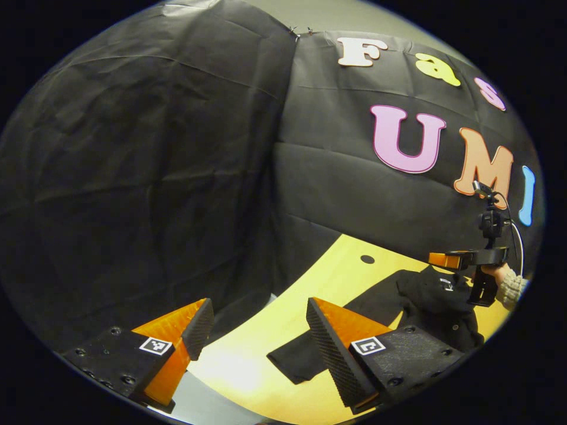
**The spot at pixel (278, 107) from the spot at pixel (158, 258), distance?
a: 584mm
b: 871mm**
b

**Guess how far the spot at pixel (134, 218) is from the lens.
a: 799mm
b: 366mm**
b

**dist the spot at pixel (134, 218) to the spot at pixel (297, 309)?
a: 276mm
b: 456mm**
b

